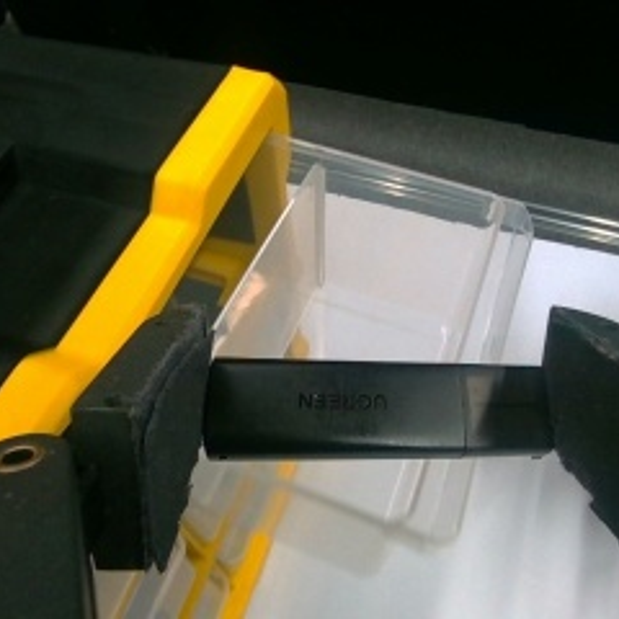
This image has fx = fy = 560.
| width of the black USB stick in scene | 15 millimeters. |
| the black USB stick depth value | 87 millimeters. |
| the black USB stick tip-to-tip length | 54 millimeters. |
